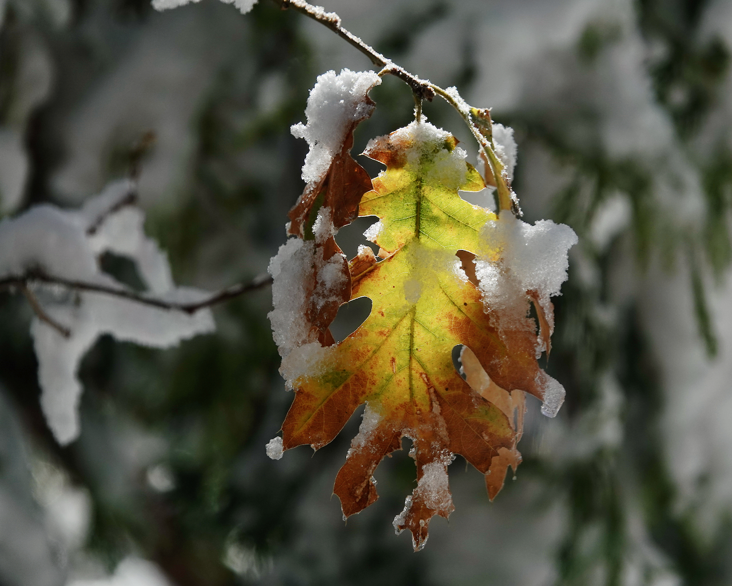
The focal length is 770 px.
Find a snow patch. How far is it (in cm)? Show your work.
Pixel: (332, 117)
Endpoints: (303, 180), (355, 72)
Size in the image = √((355 - 303)² + (180 - 72)²) = 120 px
True size ≈ 3.6 cm
Depth = focal length × true size / size in the image = 770 × 3.6 / 120 = 23.1 cm
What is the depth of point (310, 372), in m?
0.224
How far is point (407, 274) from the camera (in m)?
0.233
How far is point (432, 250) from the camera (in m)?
0.233
